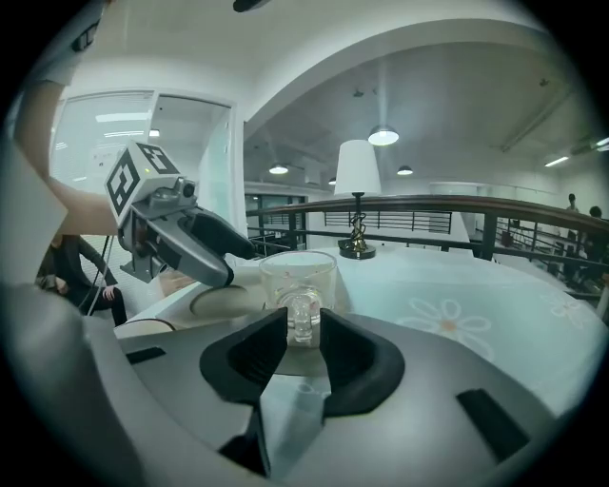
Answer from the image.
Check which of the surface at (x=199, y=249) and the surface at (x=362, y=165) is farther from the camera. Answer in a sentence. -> Of the pair the surface at (x=199, y=249) and the surface at (x=362, y=165), the one farther out is the surface at (x=362, y=165).
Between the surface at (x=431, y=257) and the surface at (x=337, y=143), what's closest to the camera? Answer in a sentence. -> From the camera's viewpoint, the closer of the surface at (x=431, y=257) and the surface at (x=337, y=143) is the surface at (x=431, y=257).
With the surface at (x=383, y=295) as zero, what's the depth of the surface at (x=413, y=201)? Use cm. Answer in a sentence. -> The range offset of the surface at (x=413, y=201) beyond the surface at (x=383, y=295) is 36.3 cm.
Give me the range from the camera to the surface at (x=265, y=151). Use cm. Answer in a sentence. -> From where the picture was taken, the surface at (x=265, y=151) is about 383.5 cm away.
